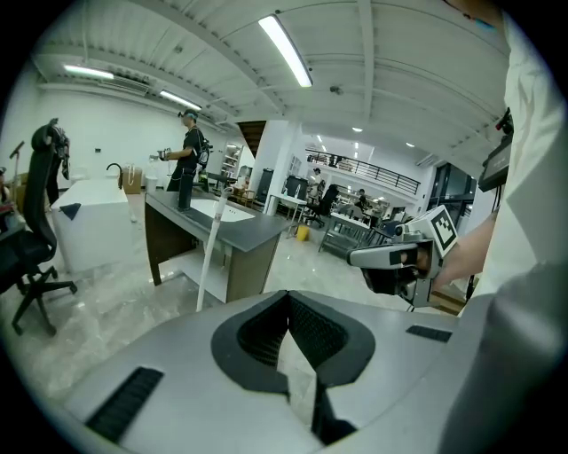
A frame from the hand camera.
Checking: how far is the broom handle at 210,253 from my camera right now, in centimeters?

40.1cm

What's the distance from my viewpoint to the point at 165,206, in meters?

0.510m

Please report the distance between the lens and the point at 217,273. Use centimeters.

94.0cm

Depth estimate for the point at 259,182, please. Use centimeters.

345.1cm

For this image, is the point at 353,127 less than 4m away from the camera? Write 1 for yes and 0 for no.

1

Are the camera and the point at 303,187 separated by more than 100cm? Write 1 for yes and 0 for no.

1

